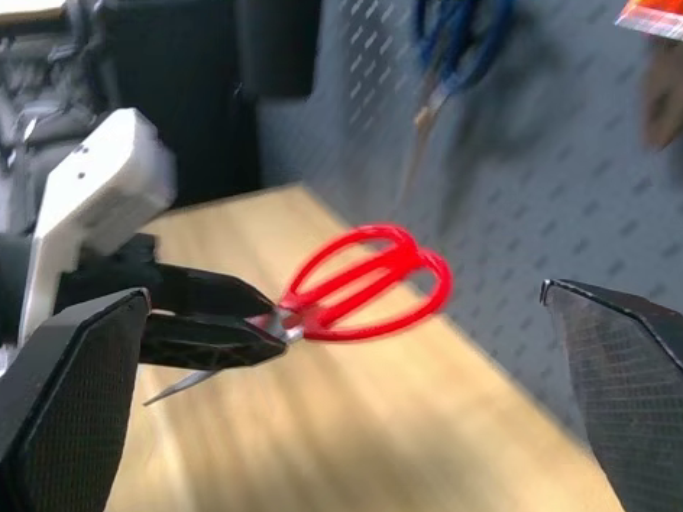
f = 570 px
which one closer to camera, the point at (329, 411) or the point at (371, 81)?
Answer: The point at (329, 411)
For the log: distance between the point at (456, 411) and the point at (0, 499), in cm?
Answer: 35.8 cm
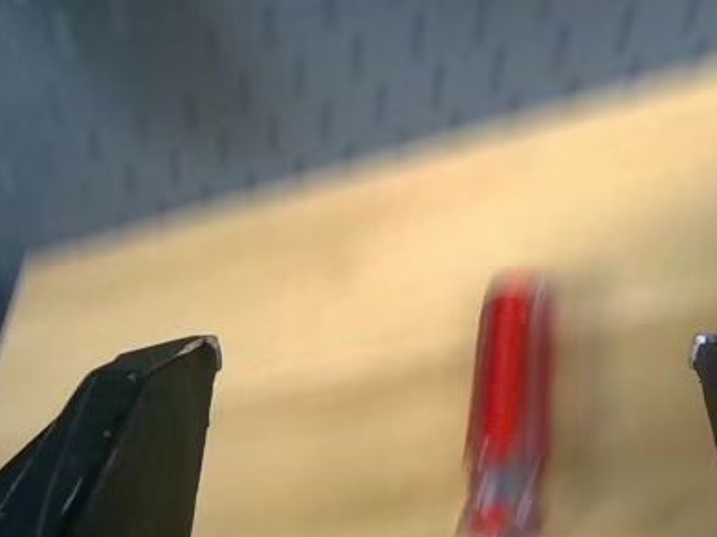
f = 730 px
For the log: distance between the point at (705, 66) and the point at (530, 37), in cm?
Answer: 6.6 cm
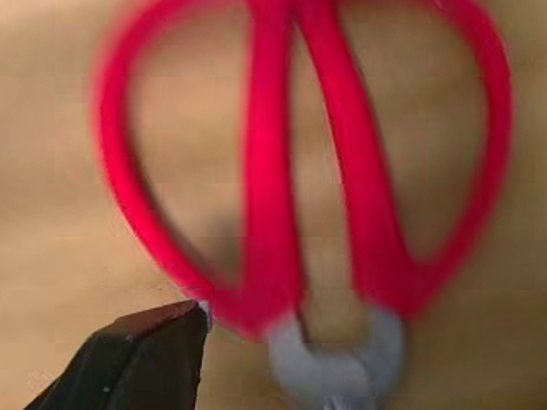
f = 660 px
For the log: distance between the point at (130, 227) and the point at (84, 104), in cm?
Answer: 3.0 cm
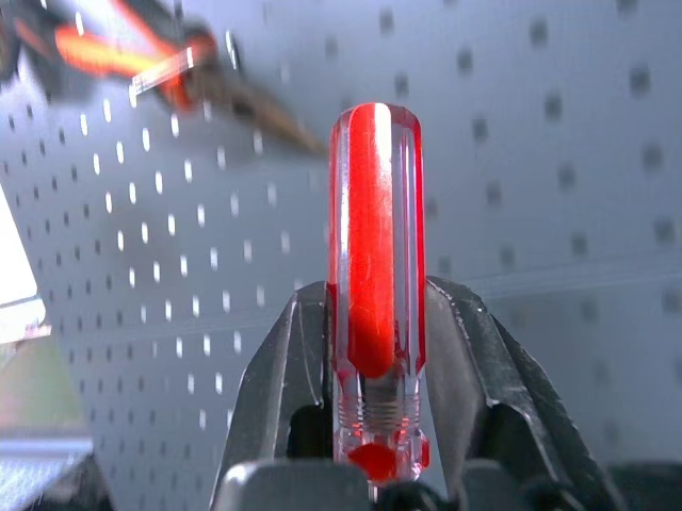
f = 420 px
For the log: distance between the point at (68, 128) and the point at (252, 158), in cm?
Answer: 11.9 cm
